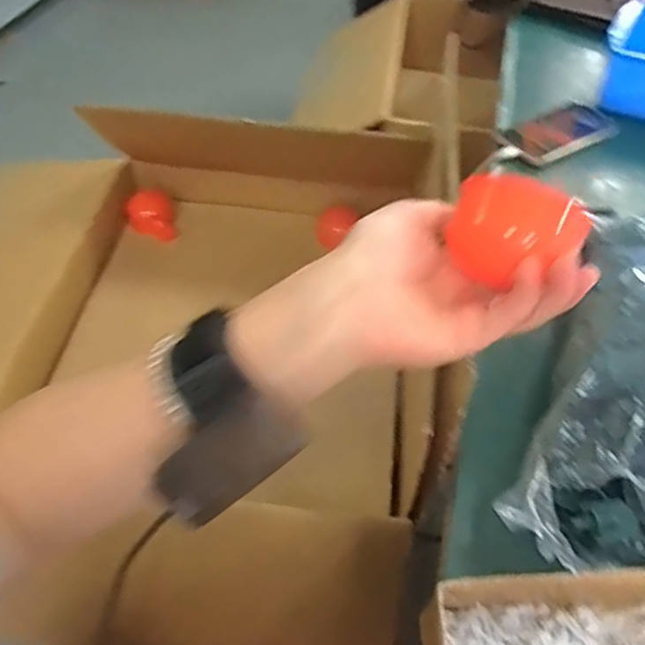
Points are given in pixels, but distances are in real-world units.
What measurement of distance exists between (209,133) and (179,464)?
0.50 m

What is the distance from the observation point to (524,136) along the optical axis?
75.5 centimetres

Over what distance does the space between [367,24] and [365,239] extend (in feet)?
3.66

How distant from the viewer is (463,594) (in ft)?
1.22

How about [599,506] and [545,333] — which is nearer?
[599,506]

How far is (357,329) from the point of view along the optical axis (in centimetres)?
28.2

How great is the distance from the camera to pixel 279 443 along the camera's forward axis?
259 millimetres

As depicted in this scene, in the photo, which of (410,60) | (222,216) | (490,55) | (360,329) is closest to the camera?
(360,329)

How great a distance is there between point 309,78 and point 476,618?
1158 mm

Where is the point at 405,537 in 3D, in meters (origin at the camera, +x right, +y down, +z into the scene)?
(0.070, 0.182, 0.531)

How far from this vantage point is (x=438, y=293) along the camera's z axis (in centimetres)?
30.9

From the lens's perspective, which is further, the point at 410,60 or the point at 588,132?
the point at 410,60

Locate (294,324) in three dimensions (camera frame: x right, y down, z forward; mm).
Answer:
(-13, 1, 284)

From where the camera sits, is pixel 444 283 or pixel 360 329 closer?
pixel 360 329

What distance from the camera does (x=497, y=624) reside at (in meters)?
0.38

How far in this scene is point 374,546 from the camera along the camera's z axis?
534mm

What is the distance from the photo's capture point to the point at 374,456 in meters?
0.60

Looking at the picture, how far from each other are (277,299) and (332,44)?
1.17 m

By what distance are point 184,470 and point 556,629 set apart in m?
0.25

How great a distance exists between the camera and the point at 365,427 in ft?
1.96

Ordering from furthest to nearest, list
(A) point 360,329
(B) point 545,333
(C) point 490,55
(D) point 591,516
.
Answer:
(C) point 490,55 > (B) point 545,333 > (D) point 591,516 > (A) point 360,329

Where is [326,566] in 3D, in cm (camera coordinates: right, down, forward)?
(0.3, 21.0, 53.8)

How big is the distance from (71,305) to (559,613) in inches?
23.64
